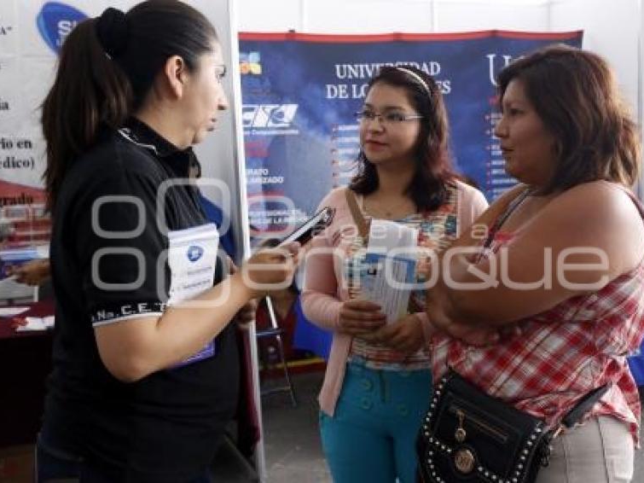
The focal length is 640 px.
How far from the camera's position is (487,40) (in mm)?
4365

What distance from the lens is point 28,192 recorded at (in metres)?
2.69

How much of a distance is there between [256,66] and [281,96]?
224 mm

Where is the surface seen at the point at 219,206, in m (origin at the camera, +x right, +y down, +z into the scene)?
(-0.43, -0.15, 2.69)

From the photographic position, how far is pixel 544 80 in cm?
107

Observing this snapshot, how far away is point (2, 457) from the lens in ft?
8.87

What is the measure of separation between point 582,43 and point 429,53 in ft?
4.40

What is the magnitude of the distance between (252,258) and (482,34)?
375 centimetres

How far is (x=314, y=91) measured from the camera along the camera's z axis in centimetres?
400

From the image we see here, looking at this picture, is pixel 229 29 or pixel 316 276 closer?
pixel 316 276

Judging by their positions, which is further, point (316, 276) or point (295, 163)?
point (295, 163)

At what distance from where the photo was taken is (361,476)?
1.47 metres

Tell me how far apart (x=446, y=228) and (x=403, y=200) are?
0.13 m

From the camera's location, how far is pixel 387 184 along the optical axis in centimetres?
162

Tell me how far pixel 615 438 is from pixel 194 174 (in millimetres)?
821

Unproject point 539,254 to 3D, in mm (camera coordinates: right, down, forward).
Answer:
(333, 20, 978)

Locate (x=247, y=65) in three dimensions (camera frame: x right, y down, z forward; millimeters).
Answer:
(-444, -1055, 3860)

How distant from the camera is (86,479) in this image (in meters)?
1.03

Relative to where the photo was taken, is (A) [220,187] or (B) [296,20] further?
(B) [296,20]

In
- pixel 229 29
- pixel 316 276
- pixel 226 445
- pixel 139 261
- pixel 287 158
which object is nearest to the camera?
pixel 139 261

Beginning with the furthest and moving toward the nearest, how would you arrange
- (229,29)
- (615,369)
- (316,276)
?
(229,29), (316,276), (615,369)

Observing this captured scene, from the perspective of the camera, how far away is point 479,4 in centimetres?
459

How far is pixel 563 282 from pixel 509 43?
152 inches
